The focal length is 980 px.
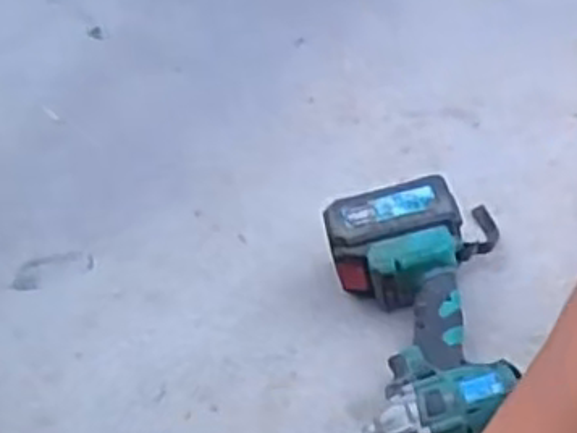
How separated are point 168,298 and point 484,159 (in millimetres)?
335

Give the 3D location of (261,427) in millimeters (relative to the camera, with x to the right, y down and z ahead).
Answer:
(-23, 175, 813)

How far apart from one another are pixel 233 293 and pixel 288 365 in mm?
109

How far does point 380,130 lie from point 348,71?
11.3 centimetres

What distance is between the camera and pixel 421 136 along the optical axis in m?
1.02

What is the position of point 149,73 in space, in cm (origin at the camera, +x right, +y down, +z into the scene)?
(-16.3, -16.9, 124.2)

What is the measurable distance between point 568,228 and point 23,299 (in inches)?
20.14

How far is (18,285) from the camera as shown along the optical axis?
38.40 inches

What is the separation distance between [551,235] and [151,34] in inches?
25.46

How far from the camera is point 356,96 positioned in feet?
3.60

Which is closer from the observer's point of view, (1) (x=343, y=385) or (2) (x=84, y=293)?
(1) (x=343, y=385)

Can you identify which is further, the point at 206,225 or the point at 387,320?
the point at 206,225

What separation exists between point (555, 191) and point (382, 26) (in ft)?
1.16

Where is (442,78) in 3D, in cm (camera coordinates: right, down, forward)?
(16.7, -14.9, 107.3)

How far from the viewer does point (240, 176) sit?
1041mm

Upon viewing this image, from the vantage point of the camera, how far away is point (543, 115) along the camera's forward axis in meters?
1.01

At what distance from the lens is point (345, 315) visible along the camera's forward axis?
874 mm

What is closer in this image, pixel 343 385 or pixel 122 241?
pixel 343 385

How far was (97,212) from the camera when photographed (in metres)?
1.04

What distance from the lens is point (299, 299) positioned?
895 millimetres

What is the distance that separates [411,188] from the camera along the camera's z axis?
33.78 inches
